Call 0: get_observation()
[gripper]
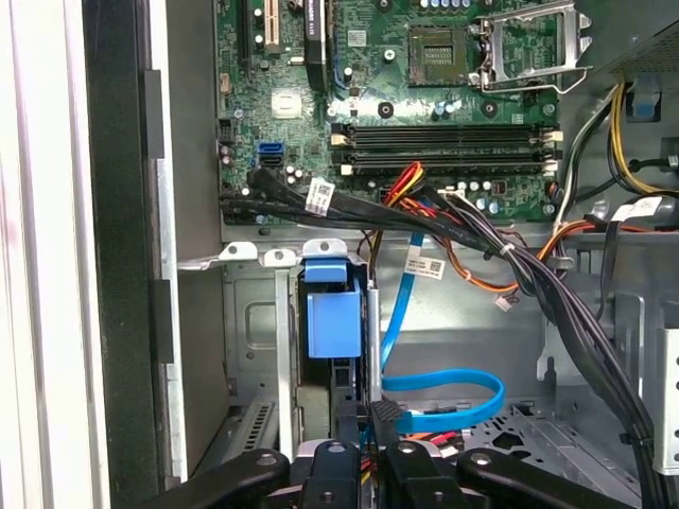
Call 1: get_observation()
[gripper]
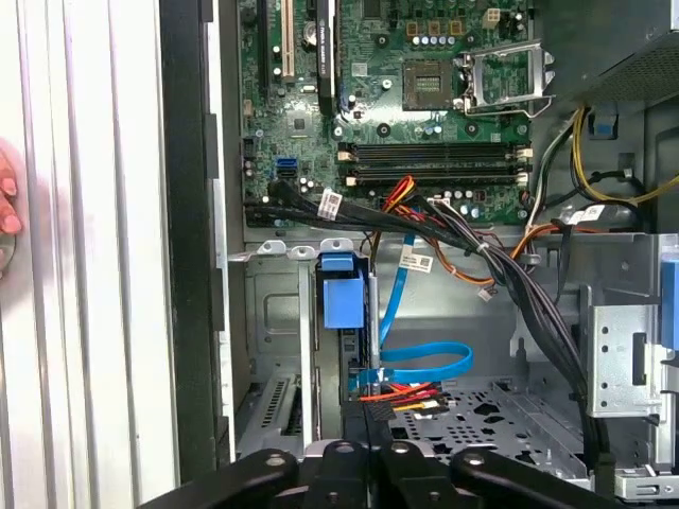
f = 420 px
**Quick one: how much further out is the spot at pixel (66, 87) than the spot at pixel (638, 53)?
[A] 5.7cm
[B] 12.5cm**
B

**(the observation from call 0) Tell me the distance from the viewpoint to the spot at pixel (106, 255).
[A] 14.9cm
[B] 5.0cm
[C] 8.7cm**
A

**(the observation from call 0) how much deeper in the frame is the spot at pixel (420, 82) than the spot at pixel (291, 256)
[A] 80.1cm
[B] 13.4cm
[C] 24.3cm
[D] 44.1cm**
B

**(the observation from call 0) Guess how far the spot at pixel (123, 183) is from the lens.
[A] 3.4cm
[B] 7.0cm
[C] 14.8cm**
C

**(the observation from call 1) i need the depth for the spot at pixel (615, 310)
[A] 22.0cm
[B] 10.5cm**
A

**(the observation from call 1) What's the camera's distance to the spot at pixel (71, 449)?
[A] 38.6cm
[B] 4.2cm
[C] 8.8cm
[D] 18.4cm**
A

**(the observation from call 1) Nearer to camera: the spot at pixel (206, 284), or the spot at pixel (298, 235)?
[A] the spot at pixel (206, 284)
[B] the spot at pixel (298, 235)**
A

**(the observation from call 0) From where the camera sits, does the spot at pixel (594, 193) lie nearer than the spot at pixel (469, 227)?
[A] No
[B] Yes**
A

